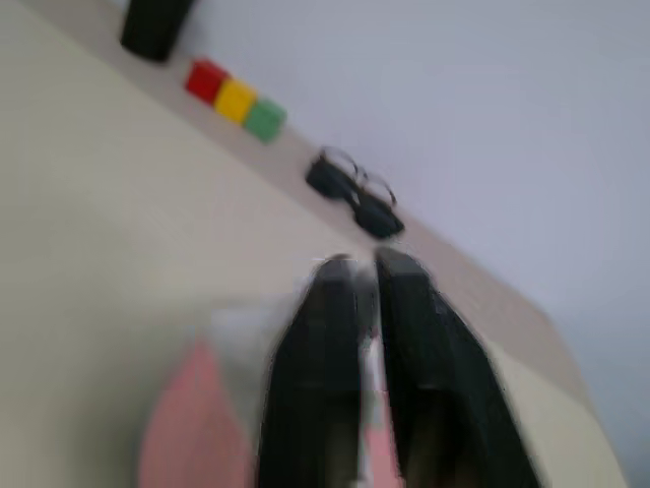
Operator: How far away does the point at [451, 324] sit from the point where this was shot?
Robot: Around 6.7 cm.
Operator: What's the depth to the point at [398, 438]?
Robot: Around 6.8 cm.
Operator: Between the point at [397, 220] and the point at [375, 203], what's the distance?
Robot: Around 3.7 cm.
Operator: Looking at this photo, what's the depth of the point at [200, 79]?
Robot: Around 51.7 cm.
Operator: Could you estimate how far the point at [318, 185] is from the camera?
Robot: Around 51.6 cm.
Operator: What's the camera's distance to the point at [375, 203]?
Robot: Around 52.8 cm.
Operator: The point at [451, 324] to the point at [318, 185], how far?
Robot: Around 45.9 cm.
